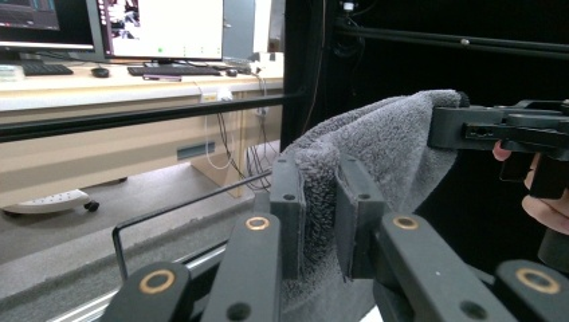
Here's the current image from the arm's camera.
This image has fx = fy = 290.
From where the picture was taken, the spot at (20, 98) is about 0.9 metres away.
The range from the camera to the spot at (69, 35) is 1.3 metres.
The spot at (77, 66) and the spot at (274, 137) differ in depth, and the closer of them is the spot at (77, 66).
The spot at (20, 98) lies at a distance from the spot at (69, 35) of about 0.5 metres.
